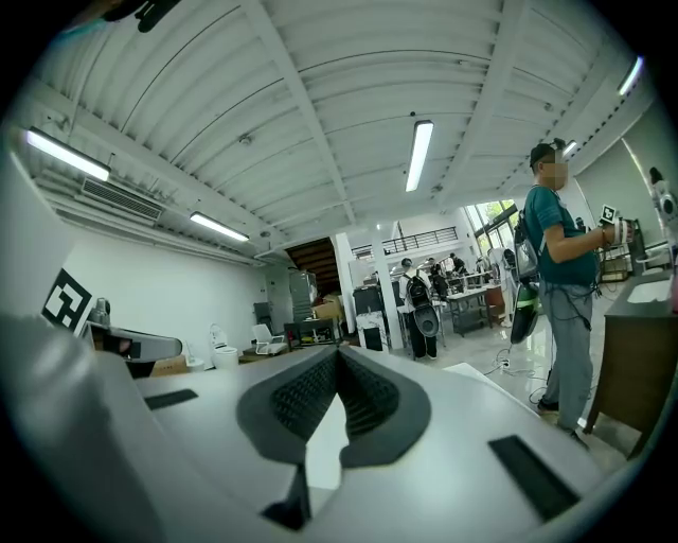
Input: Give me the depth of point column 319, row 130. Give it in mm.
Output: 1233
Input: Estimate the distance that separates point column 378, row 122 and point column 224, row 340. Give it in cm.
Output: 450.4
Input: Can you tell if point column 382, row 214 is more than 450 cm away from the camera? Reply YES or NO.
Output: NO.
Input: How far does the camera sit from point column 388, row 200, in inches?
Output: 119.1
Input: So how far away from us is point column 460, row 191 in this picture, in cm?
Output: 290.2
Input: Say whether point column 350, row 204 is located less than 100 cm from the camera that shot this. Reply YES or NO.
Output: NO.
